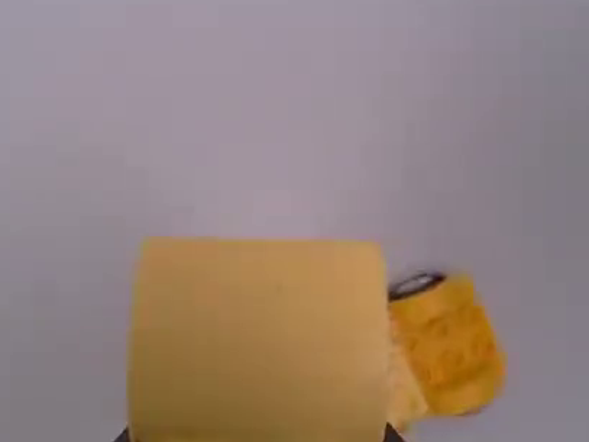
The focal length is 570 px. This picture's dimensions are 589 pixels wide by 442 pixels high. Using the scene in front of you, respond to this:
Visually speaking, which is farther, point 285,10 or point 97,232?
point 285,10

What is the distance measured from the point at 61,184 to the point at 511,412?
0.806 feet

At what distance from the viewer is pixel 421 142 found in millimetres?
291

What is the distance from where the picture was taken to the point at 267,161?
276 millimetres

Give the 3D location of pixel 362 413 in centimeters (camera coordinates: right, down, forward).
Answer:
(0.9, 2.4, 7.1)

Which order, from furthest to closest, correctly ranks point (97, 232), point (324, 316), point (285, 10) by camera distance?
point (285, 10) > point (97, 232) > point (324, 316)

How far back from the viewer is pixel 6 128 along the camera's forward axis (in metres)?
0.255

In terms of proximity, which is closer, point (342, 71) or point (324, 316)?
point (324, 316)

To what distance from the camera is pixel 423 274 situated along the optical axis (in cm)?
28.4

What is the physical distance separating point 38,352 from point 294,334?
0.218 metres

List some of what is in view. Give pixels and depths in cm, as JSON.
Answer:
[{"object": "yellow block", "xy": [259, 339], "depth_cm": 6.9}]

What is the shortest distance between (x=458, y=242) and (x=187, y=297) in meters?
0.240

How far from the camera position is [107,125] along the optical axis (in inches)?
10.39

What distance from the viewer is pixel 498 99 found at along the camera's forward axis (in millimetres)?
301

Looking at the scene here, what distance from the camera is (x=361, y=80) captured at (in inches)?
11.38

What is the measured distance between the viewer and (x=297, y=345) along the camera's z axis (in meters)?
0.070

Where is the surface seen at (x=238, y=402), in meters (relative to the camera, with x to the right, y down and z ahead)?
(-0.007, 0.023, 0.070)

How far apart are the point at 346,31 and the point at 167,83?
9.4 centimetres
